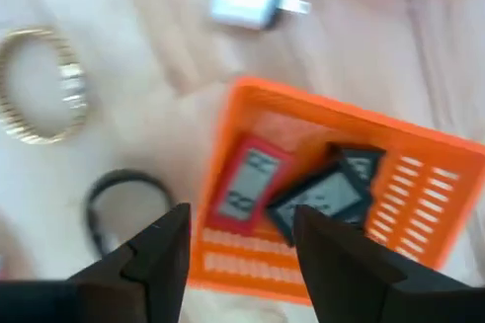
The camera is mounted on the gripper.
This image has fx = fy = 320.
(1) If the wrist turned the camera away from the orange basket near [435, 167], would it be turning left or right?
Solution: left
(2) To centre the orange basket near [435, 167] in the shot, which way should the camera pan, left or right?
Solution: right
